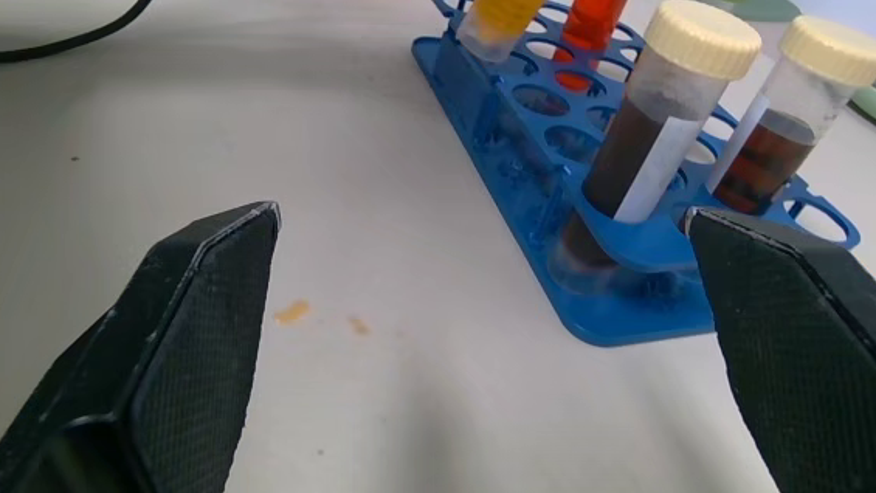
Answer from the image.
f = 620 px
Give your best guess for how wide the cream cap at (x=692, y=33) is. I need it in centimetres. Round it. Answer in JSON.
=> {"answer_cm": 3}
